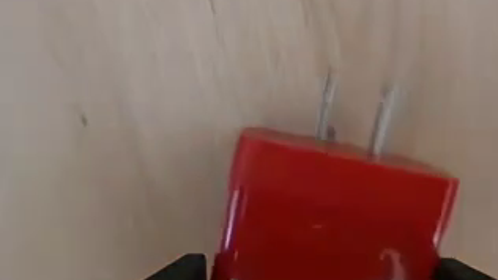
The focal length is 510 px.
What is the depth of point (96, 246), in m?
0.130
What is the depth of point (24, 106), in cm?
12.3
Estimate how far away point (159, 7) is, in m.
0.119
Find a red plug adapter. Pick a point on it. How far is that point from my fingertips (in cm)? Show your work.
Where the fingertips would meet: pixel (316, 278), depth ≈ 11.0 cm
Red plug adapter: pixel (339, 208), depth ≈ 9.9 cm
Forward = object depth − fingertip depth = 9.9 − 11.0 = -1.1 cm
Right of the fingertips ≈ 0.3 cm
Down from the fingertips ≈ -1.5 cm
Total distance = √(forward² + right² + down²) = √((-1.1)² + 0.3² + (-1.5)²) = 1.9 cm
